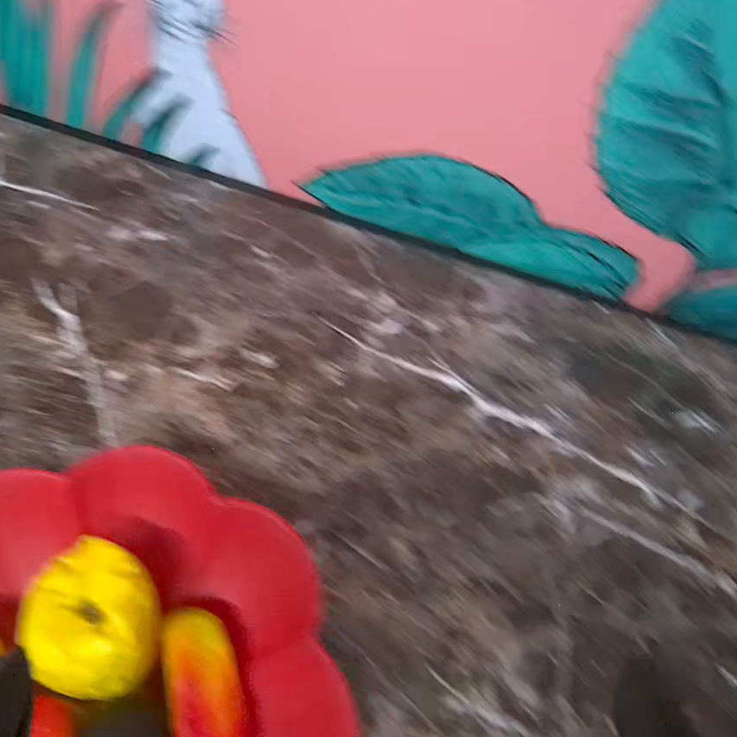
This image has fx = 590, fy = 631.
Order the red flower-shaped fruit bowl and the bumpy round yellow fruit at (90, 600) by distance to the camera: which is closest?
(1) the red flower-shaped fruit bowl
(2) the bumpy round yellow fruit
(2) the bumpy round yellow fruit

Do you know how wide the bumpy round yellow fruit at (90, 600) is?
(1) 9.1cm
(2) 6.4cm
(2) 6.4cm

